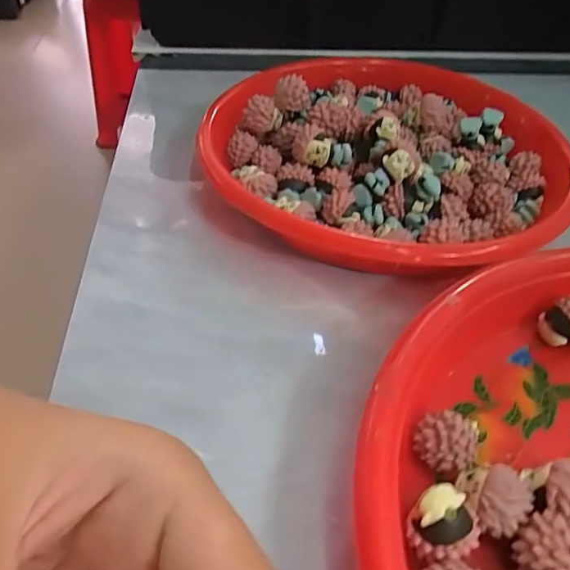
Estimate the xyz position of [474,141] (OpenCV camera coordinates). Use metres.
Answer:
(0.106, -0.081, 0.276)

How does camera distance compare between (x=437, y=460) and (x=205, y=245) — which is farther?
(x=205, y=245)

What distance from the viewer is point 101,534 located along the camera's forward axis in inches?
3.76

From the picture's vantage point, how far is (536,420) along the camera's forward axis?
17.6cm

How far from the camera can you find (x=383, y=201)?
24.2cm

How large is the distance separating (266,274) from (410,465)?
0.349 ft

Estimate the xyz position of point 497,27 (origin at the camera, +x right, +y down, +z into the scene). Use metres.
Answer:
(0.174, -0.210, 0.404)

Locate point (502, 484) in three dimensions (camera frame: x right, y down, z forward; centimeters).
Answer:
(6.3, 5.8, 13.9)

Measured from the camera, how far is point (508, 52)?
433 mm

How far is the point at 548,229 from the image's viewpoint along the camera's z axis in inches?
8.48

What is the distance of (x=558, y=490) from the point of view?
14.1 centimetres

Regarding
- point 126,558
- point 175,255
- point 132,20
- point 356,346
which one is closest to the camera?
point 126,558

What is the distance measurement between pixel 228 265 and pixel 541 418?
0.14 metres

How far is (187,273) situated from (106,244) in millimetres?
44

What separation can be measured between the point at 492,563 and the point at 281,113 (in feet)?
0.76

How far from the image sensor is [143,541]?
93 mm

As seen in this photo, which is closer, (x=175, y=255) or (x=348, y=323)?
(x=348, y=323)

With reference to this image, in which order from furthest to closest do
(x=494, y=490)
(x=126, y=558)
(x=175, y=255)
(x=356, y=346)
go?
(x=175, y=255)
(x=356, y=346)
(x=494, y=490)
(x=126, y=558)

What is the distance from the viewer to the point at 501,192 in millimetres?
239

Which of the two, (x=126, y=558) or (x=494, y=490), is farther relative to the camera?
(x=494, y=490)

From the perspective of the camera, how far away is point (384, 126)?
257 millimetres

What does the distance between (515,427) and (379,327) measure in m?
0.06
